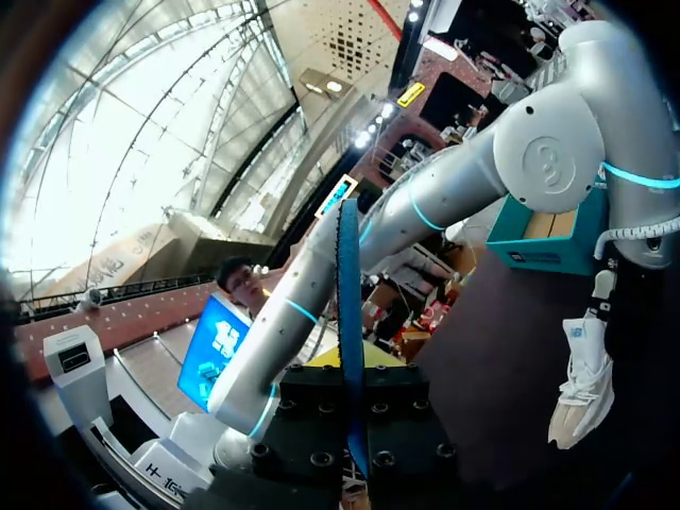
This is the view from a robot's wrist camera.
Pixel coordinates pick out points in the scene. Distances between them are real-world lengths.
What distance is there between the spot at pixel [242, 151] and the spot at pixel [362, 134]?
about 11.7 feet
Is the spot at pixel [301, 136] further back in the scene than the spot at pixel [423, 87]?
yes
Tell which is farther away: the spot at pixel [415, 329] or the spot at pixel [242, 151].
the spot at pixel [242, 151]
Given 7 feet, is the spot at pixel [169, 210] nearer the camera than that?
no
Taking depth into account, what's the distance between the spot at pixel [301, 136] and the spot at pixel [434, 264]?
about 18.5 feet
